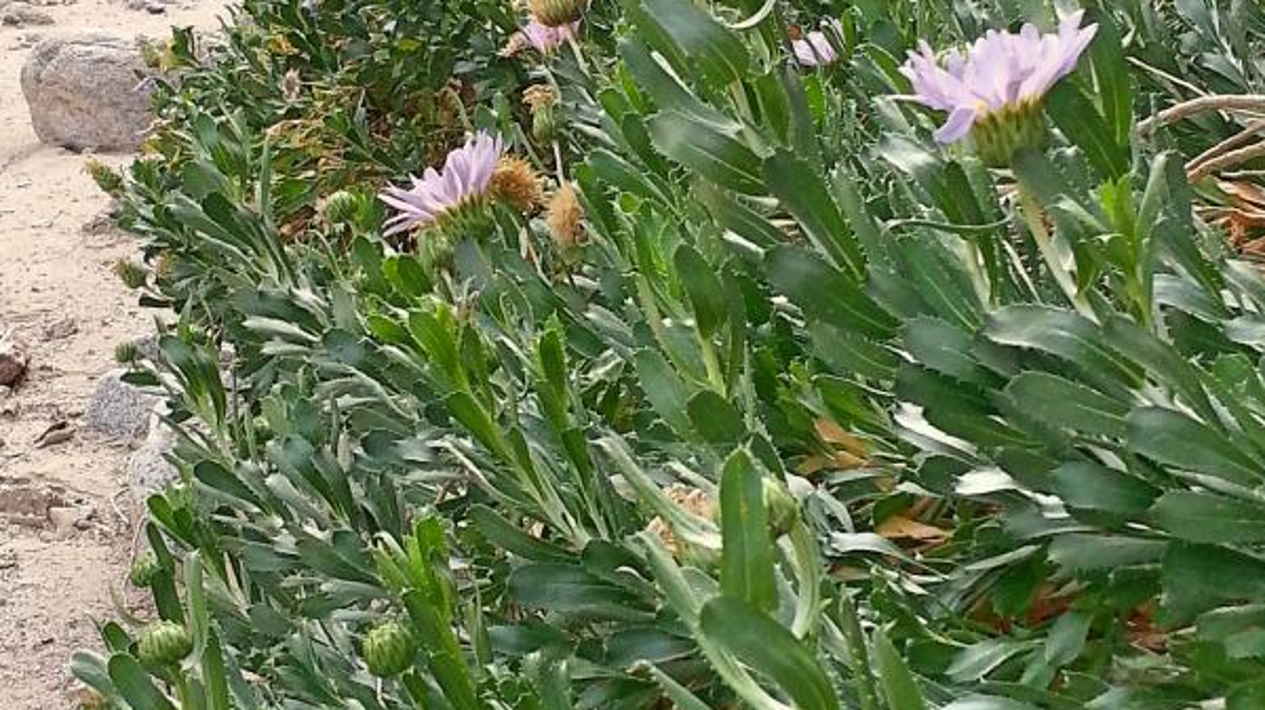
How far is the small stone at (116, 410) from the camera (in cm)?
307.8
